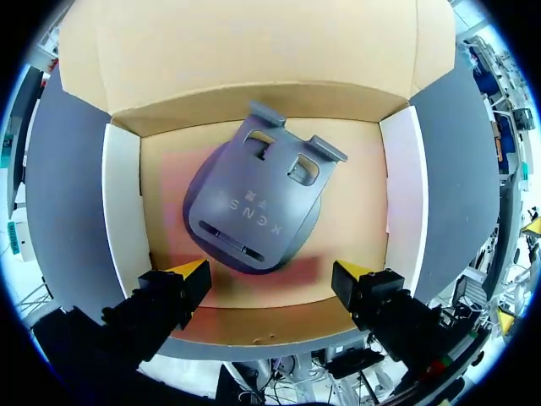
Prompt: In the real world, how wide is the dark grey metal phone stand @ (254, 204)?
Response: roughly 79 mm

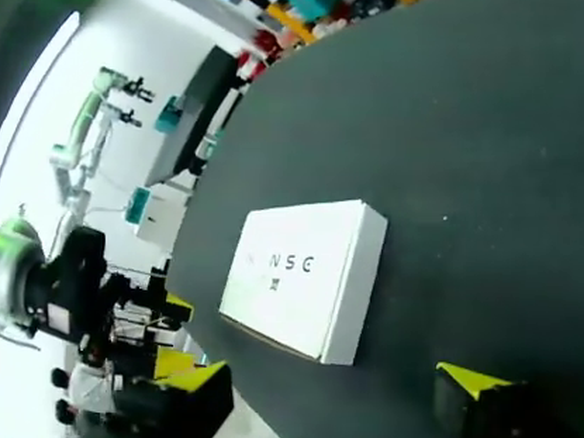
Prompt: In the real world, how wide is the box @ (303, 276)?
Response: roughly 147 mm

